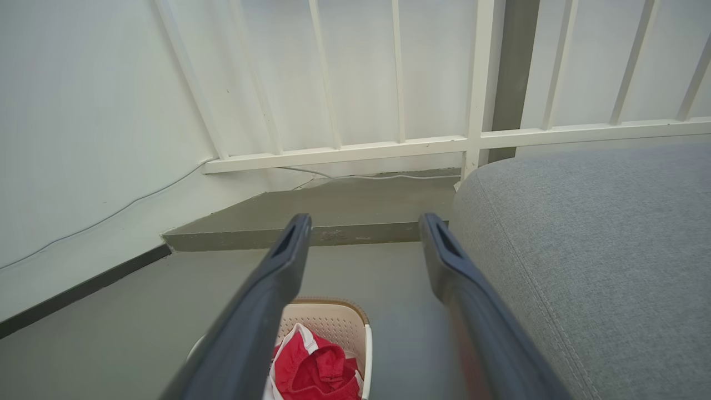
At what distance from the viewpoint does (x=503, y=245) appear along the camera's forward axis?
1.134 ft

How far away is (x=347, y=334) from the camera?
19.75 inches

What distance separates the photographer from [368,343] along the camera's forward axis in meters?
0.413

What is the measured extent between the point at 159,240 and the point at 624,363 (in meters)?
1.128

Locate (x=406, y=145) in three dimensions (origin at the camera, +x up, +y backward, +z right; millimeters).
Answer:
(157, -815, 148)

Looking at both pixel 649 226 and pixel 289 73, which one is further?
pixel 289 73

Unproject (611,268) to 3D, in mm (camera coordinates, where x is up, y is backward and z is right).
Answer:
(-67, -254, 245)

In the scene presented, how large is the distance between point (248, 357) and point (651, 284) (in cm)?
33.4

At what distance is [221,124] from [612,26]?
116.2 centimetres

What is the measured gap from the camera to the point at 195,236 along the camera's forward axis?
898 millimetres

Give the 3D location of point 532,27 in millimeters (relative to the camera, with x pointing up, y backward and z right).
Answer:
(513, -796, 526)

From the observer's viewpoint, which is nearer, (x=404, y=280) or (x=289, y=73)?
(x=404, y=280)

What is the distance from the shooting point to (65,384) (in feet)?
1.869

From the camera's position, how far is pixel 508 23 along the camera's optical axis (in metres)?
0.828

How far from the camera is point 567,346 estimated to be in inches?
8.88

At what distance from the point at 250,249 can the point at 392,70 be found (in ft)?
2.565

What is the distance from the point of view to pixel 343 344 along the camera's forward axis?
1.676 feet

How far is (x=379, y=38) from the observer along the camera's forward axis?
892 millimetres

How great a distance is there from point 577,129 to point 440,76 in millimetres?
445

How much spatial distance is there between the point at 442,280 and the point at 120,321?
0.966m

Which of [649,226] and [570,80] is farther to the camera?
[570,80]

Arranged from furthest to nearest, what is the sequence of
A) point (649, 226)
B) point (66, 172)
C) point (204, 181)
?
point (204, 181) → point (66, 172) → point (649, 226)

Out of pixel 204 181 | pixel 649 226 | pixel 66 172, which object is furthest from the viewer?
pixel 204 181
